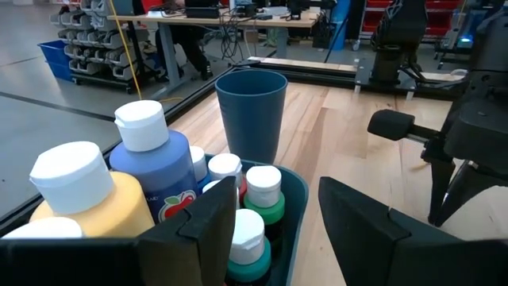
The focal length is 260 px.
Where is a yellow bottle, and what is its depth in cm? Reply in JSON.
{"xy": [94, 195], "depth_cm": 11.4}
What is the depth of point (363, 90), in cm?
58.5
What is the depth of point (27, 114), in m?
2.421
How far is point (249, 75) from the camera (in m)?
0.336
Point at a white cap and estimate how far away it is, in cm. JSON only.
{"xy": [71, 179], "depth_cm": 10.4}
